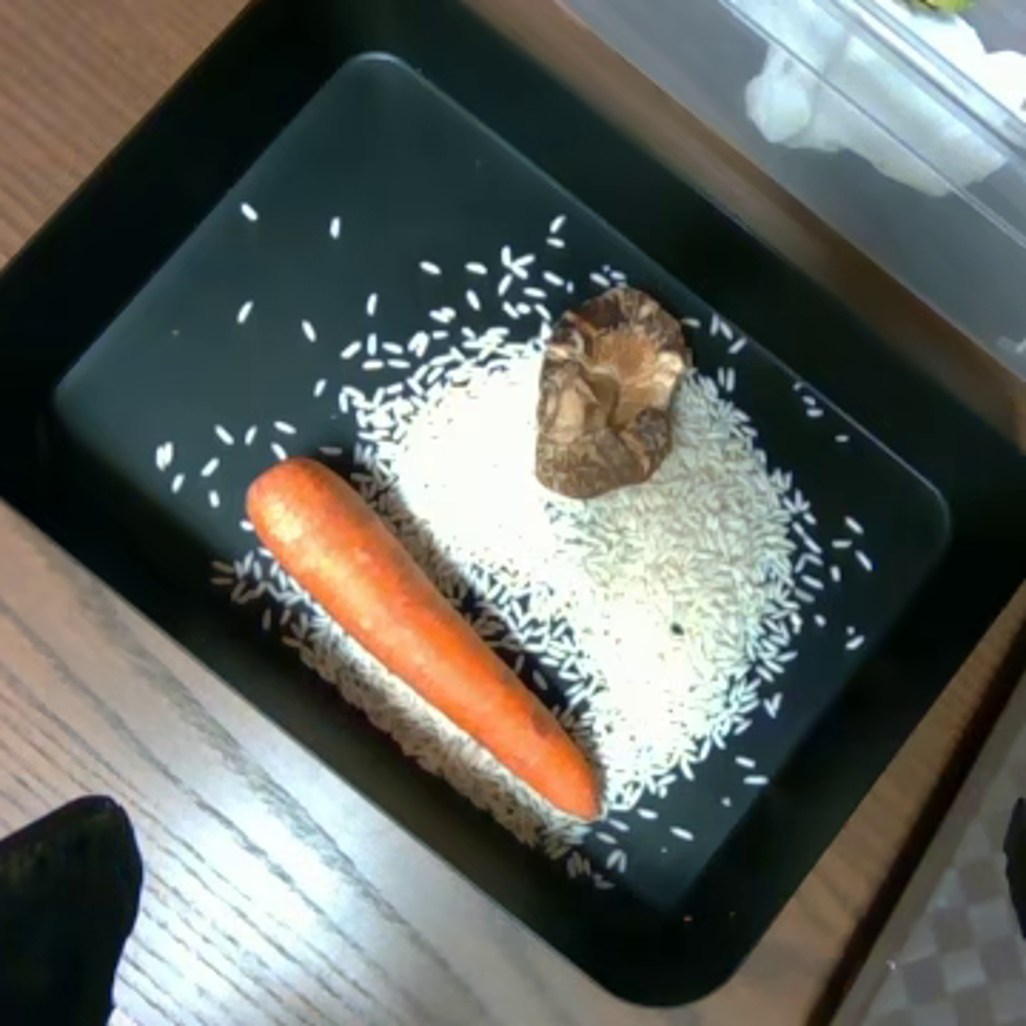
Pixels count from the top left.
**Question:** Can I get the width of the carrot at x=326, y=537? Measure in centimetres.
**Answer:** 2.4 centimetres.

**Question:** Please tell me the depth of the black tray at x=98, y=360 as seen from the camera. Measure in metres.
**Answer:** 0.284 metres.

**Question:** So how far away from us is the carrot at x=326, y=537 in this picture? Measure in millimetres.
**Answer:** 253 millimetres.

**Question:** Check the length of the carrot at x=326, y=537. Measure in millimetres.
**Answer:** 129 millimetres.

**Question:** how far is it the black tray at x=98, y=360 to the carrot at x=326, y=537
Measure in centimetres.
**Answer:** 10.1 centimetres.

